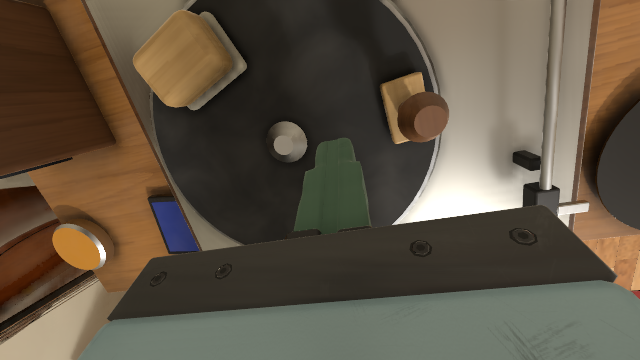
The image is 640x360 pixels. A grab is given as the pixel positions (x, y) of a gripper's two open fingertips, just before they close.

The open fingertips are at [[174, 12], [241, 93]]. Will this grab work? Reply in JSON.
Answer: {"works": true}

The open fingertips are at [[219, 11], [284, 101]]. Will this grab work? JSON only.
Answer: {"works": false, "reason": "slips"}

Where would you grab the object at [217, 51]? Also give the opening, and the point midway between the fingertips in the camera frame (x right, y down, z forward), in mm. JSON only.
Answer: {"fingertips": [[154, 15], [240, 109]], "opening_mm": 86, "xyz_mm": [-91, -87, 188]}

